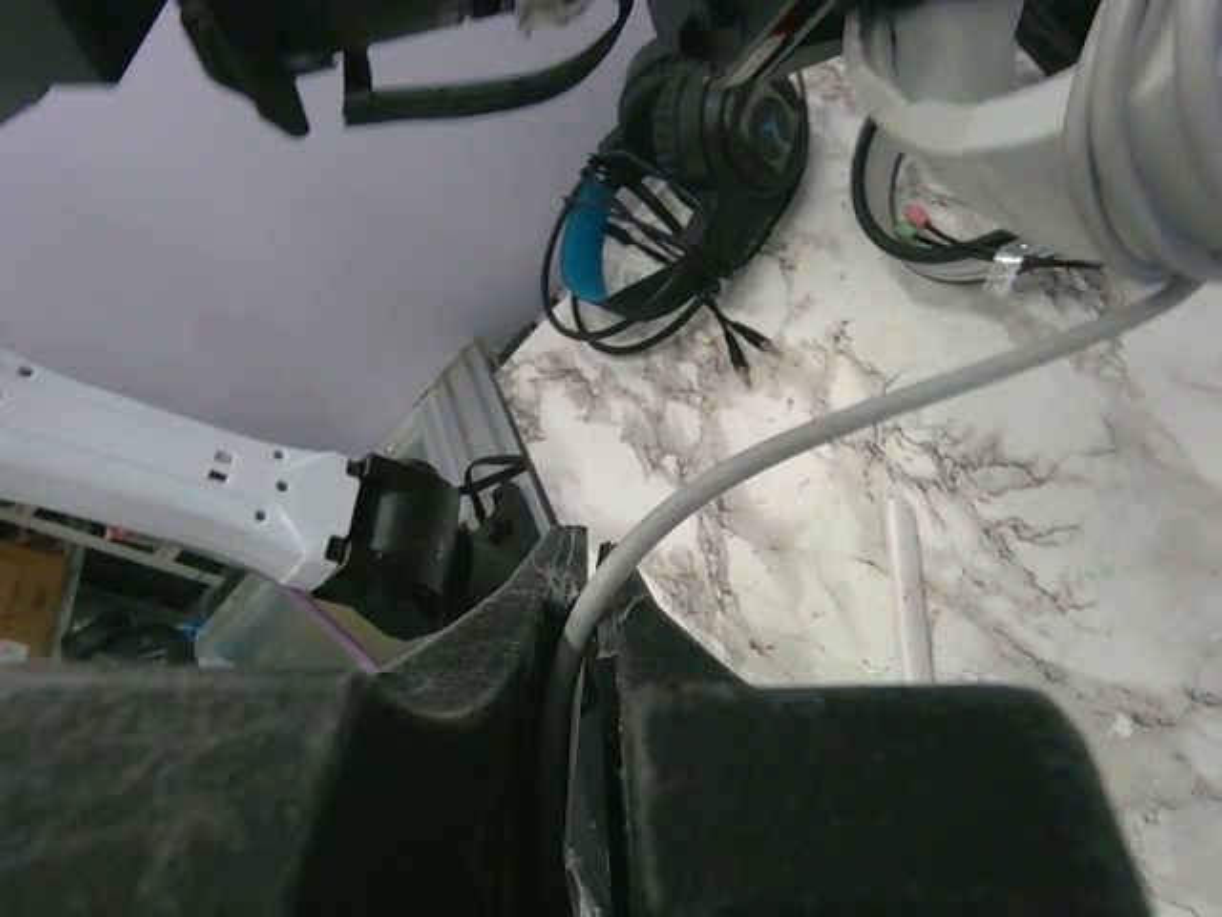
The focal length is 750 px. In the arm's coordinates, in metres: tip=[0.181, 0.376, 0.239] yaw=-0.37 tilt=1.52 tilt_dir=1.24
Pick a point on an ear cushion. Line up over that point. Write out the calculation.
Ear cushion: pixel (652, 65)
Spot straight below the gripper: (968, 777)
Offset right in the image ≈ -0.039 m
Offset up in the image ≈ 0.422 m
Image right, in the arm's axes = (cos(yaw), sin(yaw)) = (cos(-0.37), sin(-0.37)) = (0.932, -0.362)
Image up, in the arm's axes = (-sin(yaw), cos(yaw)) = (0.362, 0.932)
Move = offset right × image right + offset up × image up = -0.039 × (0.932, -0.362) + 0.422 × (0.362, 0.932) = (0.116, 0.407) m
Goal = tip + move = (0.181, 0.376) + (0.116, 0.407) = (0.297, 0.783) m
Distance to move = √(0.116² + 0.407²) = 0.423 m
Lined up before moving (within 0.02 m)? 0.423 ≥ 0.02, so no
